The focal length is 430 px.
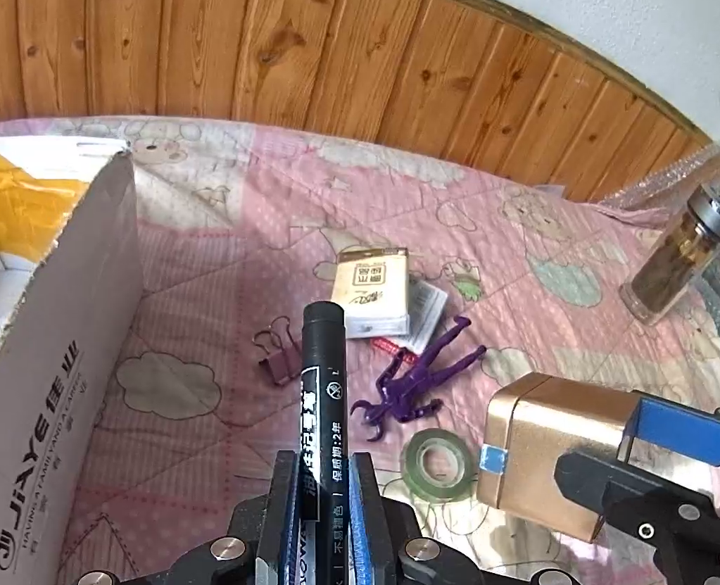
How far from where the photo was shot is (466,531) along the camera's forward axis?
0.745 ft

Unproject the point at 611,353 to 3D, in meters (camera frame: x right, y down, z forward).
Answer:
(0.272, 0.055, 0.407)

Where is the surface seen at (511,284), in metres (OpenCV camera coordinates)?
(0.149, -0.011, 0.411)

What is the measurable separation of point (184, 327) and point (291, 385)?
3.21 inches

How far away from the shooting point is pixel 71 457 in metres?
0.165

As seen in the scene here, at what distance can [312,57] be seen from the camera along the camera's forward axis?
436mm

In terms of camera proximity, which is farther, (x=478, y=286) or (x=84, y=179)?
(x=478, y=286)

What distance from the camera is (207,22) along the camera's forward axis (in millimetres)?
383

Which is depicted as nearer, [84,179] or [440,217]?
[84,179]

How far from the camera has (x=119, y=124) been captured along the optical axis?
16.22 inches

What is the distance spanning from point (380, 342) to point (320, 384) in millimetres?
183

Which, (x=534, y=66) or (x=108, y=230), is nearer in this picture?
(x=108, y=230)

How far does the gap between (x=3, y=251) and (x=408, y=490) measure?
33.0 centimetres

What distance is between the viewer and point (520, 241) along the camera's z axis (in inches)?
18.76

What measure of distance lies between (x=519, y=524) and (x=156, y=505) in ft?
0.732

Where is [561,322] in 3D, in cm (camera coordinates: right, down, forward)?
(20.4, 2.5, 40.3)

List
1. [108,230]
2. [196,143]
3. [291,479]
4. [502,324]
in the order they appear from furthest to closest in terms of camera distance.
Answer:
[196,143], [502,324], [108,230], [291,479]

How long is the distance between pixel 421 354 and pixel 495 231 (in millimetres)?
238

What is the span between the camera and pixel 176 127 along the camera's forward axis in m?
0.428

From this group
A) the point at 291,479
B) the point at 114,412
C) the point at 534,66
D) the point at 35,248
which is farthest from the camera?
the point at 534,66

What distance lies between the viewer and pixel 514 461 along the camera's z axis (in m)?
0.157

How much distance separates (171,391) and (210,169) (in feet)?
0.795

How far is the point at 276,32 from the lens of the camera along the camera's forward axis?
0.408m
